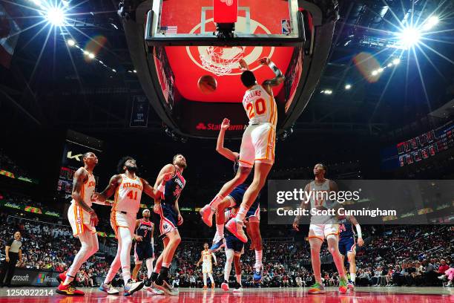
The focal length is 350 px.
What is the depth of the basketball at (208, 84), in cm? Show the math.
Opposite edges: (197, 84), (217, 84)
Actual size ≈ 24.4 cm
Size in the image = 217 - 197 = 20 px
Distance = focal length * actual size / size in the image = 350 * 24.4 / 20 = 427.0 cm
